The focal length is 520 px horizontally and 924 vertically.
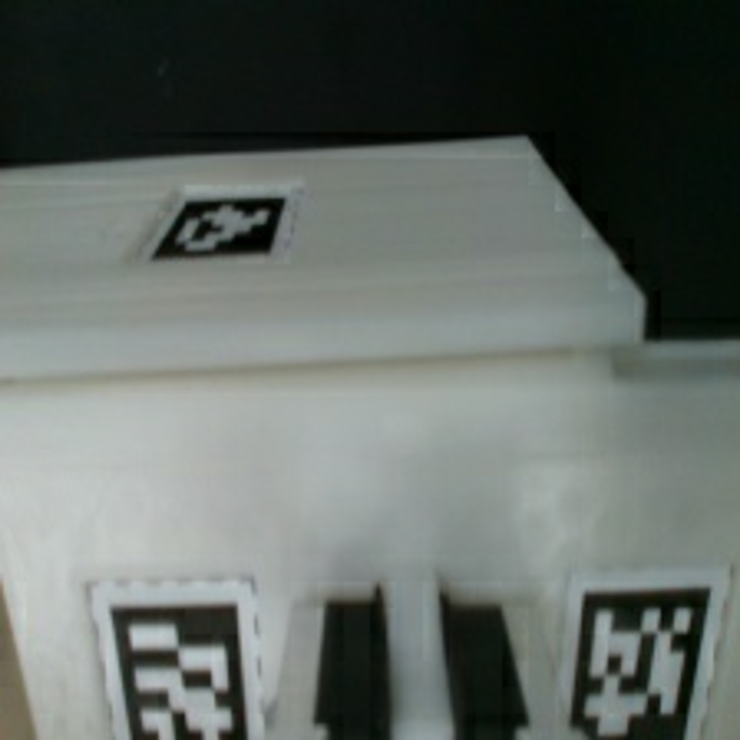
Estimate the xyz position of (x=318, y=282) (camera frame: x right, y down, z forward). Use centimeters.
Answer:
(-0.8, -0.7, 7.8)

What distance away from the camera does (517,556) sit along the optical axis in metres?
0.073

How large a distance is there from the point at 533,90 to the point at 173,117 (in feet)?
0.265

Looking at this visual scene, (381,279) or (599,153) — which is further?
(599,153)

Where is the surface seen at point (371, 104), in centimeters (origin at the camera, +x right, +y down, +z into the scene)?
(-0.1, -3.3, 11.7)

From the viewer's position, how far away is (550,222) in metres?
0.069

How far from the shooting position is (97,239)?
7.3 cm

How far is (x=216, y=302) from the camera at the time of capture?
0.075m

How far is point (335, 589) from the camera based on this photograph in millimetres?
73

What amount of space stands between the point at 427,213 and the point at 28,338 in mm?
55

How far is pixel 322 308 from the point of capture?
0.239 feet

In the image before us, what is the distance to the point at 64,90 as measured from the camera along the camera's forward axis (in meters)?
0.116

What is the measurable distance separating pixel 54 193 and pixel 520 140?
0.327 feet

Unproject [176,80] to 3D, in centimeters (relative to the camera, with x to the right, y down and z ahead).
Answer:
(-4.4, -3.5, 11.6)

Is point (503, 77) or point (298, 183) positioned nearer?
point (298, 183)

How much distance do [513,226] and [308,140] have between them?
6.3 centimetres

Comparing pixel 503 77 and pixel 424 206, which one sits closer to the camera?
pixel 424 206

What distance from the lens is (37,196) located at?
0.107 meters

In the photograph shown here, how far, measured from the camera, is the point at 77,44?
0.373 feet

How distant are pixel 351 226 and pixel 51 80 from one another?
0.083 metres
